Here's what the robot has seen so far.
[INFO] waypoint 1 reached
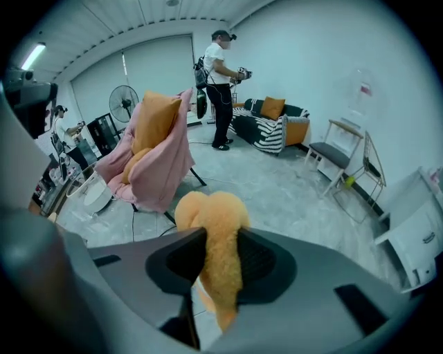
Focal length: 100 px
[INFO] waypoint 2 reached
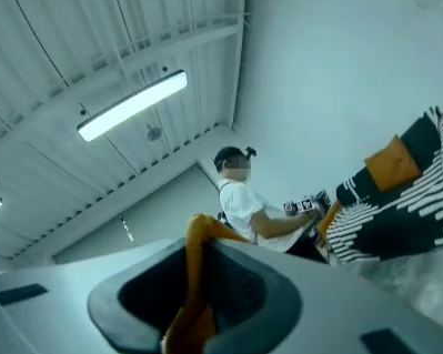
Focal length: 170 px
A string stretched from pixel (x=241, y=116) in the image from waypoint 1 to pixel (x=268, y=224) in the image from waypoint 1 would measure 181 cm.
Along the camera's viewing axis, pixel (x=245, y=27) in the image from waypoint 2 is 160 cm out.
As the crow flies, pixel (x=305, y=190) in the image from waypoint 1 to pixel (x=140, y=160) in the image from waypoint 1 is 132 cm.
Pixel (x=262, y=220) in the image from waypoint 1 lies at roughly 73 cm from the camera.
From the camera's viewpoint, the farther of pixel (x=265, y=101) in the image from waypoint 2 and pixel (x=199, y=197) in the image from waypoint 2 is pixel (x=199, y=197) in the image from waypoint 2.
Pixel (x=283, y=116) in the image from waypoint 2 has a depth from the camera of 211 cm.
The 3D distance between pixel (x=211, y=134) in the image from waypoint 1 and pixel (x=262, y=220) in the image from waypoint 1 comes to 188 cm.
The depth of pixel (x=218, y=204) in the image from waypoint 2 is 287 cm.
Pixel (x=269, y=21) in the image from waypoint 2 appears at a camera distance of 135 cm.
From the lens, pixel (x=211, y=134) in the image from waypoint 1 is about 209 cm away.
